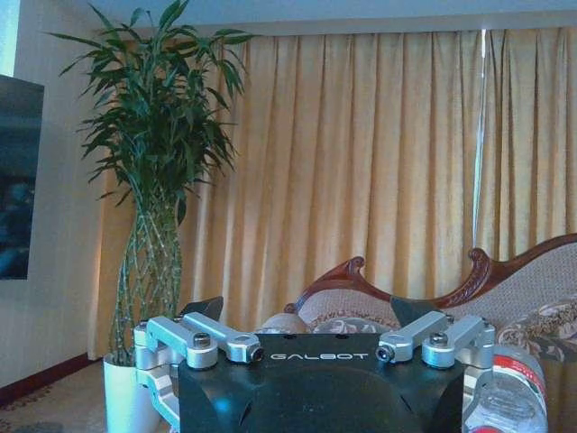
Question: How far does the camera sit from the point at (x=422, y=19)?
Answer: about 2.12 m

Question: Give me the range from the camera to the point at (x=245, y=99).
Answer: about 2.42 m

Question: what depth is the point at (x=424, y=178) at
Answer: about 2.22 m

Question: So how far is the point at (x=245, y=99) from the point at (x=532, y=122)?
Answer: about 1.83 m

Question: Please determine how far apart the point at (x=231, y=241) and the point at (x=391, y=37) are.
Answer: about 1.70 m

